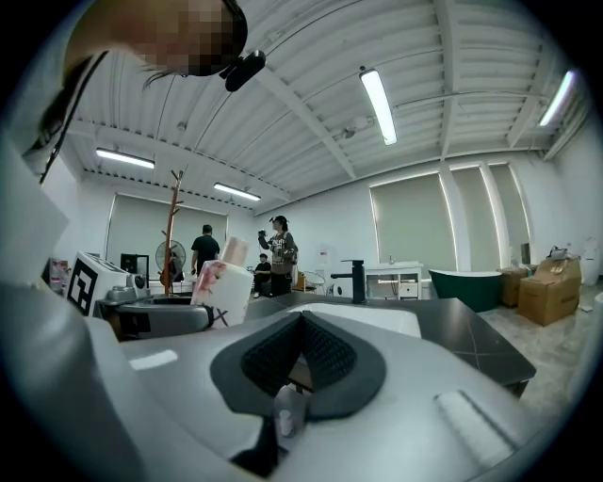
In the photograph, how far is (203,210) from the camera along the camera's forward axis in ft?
12.69

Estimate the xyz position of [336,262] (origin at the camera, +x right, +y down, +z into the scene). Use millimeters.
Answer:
(858, 505, 3268)

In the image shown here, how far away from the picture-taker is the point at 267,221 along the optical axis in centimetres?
478.8

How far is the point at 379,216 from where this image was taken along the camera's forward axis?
2.82m

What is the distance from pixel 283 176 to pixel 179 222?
3250 millimetres

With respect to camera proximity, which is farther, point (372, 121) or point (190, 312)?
point (372, 121)

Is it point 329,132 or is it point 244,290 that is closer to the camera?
point 244,290

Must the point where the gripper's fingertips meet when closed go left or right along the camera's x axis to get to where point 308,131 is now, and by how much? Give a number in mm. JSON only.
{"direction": "right", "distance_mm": 135}

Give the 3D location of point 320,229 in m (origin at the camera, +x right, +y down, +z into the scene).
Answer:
(0.519, -0.294, 3.577)

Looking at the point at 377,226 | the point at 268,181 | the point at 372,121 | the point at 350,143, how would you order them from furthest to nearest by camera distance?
the point at 268,181, the point at 377,226, the point at 350,143, the point at 372,121

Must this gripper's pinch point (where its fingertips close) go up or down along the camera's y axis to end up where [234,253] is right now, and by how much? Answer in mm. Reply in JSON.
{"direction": "up", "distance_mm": 38}

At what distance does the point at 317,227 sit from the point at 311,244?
0.47 m

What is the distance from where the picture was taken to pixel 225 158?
233.9 centimetres

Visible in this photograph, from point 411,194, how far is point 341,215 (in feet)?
5.27

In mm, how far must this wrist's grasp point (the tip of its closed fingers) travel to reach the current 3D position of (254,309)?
544

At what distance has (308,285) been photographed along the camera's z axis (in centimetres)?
277.9

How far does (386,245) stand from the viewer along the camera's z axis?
270.5cm

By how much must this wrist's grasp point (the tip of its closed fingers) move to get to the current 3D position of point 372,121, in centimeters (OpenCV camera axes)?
(94.6, -160.2, 130.5)

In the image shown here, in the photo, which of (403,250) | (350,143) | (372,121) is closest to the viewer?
(372,121)

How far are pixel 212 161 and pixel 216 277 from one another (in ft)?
10.14

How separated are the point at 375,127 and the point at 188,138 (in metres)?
3.00

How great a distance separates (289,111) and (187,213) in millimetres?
3932

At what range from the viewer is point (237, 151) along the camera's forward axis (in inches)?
86.45

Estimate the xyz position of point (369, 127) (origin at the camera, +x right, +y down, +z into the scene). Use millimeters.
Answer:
(1084, -1772, 1744)

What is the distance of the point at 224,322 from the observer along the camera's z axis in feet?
0.42

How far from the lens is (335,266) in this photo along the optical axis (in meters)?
3.26

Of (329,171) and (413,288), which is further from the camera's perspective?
(329,171)
